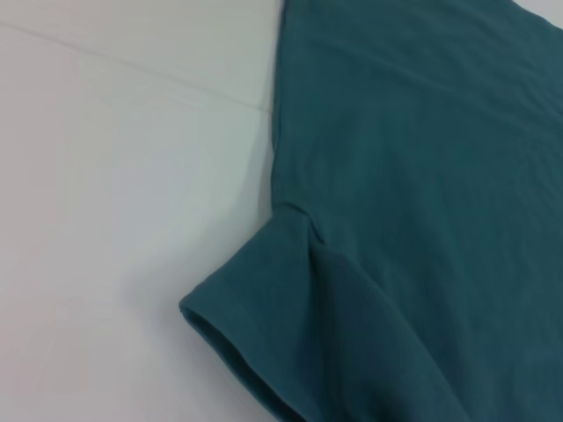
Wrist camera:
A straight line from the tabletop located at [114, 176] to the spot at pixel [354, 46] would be 9 inches long.
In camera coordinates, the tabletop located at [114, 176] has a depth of 10 inches.
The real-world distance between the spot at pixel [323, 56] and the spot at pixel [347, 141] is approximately 3 inches.
